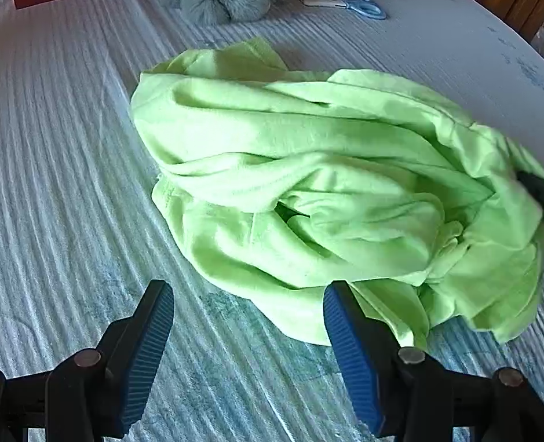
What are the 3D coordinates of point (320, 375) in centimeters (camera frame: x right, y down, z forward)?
(2.9, 9.0, 19.5)

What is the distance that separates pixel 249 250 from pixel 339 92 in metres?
0.087

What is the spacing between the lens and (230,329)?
196 millimetres

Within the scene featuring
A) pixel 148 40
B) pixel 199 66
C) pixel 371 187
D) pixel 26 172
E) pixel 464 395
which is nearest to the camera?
pixel 464 395

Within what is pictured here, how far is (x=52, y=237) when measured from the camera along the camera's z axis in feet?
0.637

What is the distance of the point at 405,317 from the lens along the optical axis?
172 millimetres

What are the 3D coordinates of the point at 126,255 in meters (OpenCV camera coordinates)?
(-0.087, 0.022, 0.202)

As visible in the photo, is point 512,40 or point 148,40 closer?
point 148,40

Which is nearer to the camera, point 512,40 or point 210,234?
point 210,234

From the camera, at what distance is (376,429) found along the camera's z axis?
0.065 metres

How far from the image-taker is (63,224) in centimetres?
20.0

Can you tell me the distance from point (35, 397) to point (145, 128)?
16.3 centimetres

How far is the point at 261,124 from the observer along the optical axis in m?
0.163

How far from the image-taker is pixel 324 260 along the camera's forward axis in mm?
161

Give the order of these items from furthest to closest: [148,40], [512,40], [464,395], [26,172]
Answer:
[512,40] → [148,40] → [26,172] → [464,395]

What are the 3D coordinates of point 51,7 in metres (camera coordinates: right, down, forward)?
(-0.258, -0.251, 0.305)

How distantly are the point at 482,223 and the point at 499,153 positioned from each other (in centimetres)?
3.6

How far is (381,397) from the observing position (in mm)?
68

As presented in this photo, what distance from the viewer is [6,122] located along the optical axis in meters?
0.223

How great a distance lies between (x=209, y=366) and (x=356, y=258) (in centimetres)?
9.9

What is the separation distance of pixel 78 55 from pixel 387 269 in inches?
12.44

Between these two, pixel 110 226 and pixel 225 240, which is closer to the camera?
pixel 225 240

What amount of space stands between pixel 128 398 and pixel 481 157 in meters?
0.171
